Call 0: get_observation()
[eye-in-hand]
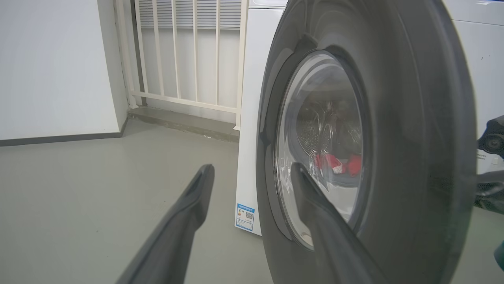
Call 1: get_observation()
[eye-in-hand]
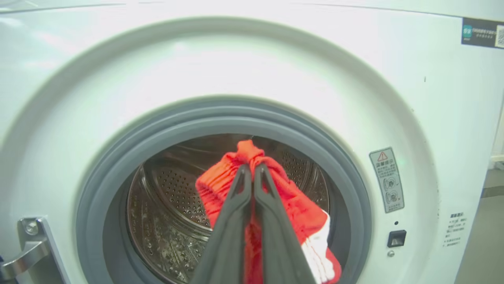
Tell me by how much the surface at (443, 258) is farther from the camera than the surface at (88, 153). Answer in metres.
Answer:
0.040
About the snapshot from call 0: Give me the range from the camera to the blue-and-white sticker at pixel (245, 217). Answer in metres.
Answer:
0.670
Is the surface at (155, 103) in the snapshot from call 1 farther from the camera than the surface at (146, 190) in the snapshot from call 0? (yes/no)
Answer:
no
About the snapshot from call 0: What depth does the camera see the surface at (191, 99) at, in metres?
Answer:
1.321
